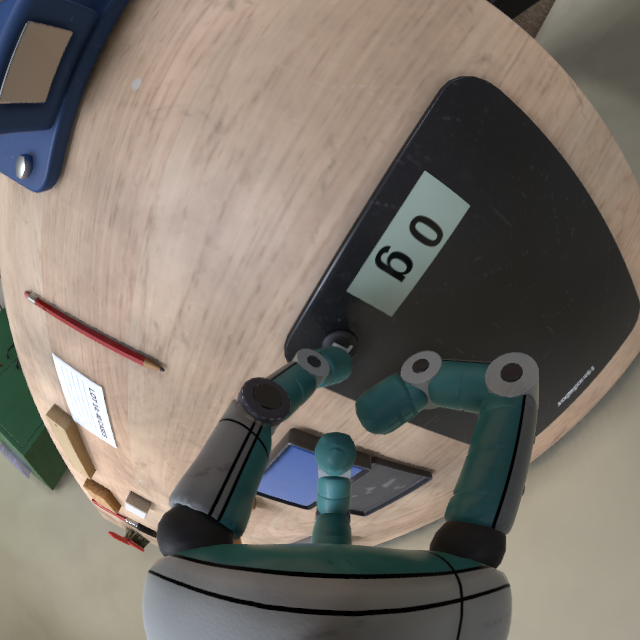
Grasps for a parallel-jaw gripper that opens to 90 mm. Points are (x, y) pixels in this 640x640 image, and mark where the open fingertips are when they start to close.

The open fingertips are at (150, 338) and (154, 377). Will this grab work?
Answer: No

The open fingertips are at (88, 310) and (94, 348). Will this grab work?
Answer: Yes

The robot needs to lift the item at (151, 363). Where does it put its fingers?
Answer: [[76, 311], [82, 335]]

